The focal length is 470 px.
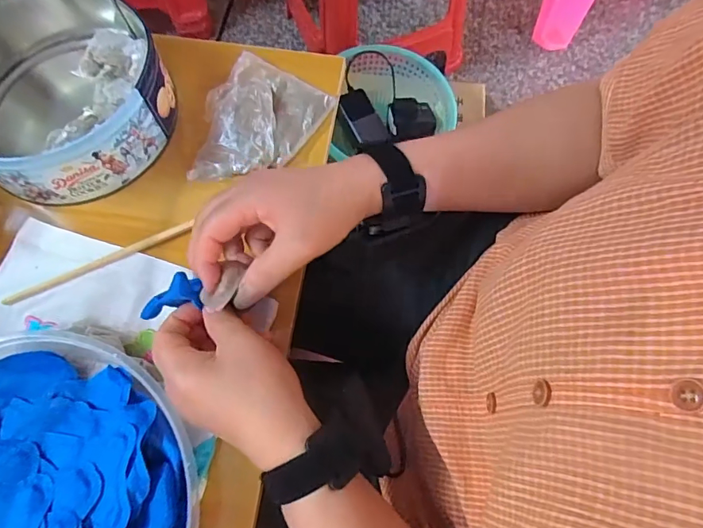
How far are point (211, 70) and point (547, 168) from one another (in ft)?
1.09

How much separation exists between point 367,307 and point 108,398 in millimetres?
222

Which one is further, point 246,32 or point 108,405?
point 246,32

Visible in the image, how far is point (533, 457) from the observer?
22.6cm

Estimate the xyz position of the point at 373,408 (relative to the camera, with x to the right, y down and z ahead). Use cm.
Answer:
(1.6, 10.8, 34.9)

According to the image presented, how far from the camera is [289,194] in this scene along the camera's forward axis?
0.32 meters

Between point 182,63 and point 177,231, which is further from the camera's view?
point 182,63

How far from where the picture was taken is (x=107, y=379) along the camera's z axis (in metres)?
0.34

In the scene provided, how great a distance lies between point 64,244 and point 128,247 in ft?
0.18

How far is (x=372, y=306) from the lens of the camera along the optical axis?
1.420 ft

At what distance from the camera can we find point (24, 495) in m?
0.30

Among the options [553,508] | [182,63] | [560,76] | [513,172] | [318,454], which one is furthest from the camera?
[560,76]

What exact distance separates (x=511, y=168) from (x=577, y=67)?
33.34 inches

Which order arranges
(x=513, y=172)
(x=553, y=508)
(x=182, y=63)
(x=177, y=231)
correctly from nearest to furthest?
(x=553, y=508)
(x=513, y=172)
(x=177, y=231)
(x=182, y=63)

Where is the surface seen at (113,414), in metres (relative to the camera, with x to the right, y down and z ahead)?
(-0.166, 0.105, 0.321)

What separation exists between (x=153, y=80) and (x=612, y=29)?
3.476ft

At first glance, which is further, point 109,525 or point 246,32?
point 246,32

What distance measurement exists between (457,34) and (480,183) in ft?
2.38

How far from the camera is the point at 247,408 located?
282mm

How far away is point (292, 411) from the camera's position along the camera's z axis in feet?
0.93

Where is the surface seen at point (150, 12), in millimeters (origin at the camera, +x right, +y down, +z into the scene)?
(-414, -518, 949)

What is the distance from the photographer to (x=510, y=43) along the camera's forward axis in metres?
1.05

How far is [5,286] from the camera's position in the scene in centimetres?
38.3
